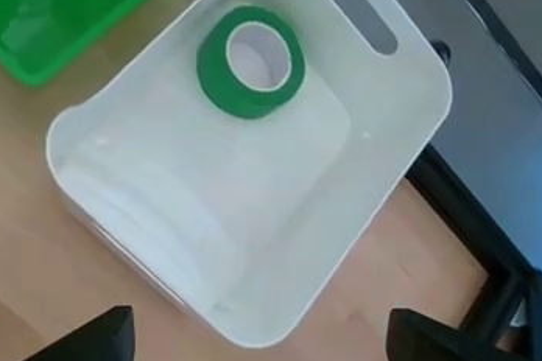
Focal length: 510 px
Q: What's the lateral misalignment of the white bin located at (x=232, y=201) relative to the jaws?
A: Left by 0.1in.
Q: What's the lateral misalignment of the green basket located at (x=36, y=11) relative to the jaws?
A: Left by 4.3in.
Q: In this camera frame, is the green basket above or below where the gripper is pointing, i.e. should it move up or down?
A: Up.
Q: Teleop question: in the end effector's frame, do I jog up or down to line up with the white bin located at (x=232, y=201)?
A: Down.
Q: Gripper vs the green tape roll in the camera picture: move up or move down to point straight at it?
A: Up.
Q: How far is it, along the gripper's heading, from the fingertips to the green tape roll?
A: Around 8.8in.
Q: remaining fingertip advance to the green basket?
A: Around 8.1in.
